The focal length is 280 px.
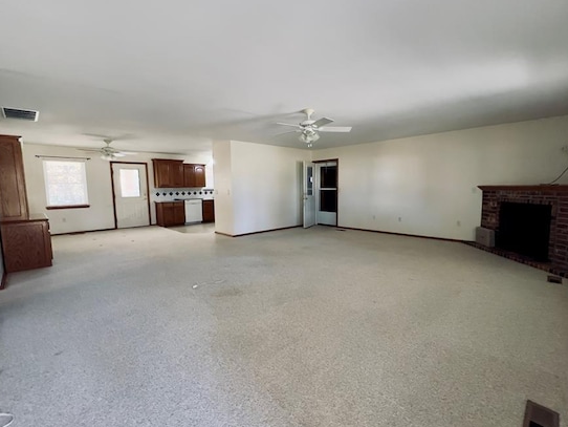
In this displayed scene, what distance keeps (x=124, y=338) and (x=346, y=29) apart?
300 cm

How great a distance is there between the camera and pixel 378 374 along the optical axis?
1.87 m

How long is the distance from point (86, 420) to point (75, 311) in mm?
1756

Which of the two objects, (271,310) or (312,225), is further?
(312,225)

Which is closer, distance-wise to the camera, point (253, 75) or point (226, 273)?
point (253, 75)

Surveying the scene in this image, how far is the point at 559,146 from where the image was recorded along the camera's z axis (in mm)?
4536

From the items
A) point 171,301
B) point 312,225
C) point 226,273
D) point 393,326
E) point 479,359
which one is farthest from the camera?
point 312,225

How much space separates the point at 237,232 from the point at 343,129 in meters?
3.88

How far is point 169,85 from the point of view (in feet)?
10.2

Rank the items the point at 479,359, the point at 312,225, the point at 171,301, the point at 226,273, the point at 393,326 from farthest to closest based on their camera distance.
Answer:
1. the point at 312,225
2. the point at 226,273
3. the point at 171,301
4. the point at 393,326
5. the point at 479,359

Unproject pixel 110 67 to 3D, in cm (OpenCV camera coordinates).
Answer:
(-161, -135, 266)

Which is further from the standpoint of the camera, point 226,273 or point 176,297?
point 226,273

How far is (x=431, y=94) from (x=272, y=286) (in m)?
3.09

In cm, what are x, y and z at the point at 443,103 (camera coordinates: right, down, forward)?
(219, -150, 375)

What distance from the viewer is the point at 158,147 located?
7905 mm

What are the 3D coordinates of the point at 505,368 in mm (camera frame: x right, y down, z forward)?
(1540, 1075, 1884)

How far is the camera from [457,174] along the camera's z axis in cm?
576

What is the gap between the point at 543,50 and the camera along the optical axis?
2299mm

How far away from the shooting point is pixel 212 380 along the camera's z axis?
6.13ft

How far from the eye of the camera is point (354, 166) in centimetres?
754

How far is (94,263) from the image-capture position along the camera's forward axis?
4757 millimetres

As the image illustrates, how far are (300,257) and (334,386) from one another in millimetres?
3113

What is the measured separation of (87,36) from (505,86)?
4.11m
